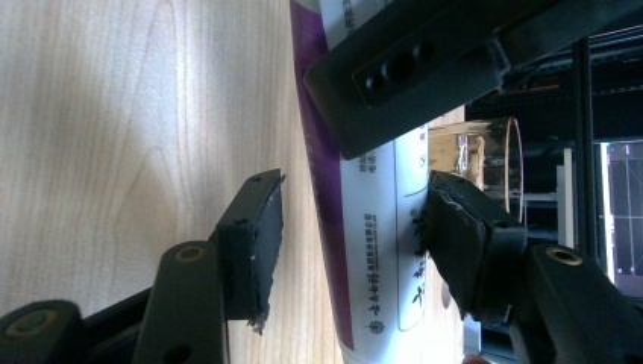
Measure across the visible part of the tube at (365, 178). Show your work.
Real span ≈ 3.1 cm
Edge pixels: (312, 187), (426, 169)
Span in pixels = sqrt((426 - 312)^2 + (187 - 169)^2) = 115 px
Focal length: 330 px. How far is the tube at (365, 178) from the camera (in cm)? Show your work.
Depth = focal length * real span / span in pixels = 330 * 3.1 / 115 = 8.9 cm
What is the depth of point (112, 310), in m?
0.063
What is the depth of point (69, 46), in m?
0.102
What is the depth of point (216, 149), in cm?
14.6
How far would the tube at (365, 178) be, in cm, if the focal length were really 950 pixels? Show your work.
Depth = focal length * real span / span in pixels = 950 * 3.1 / 115 = 25.6 cm
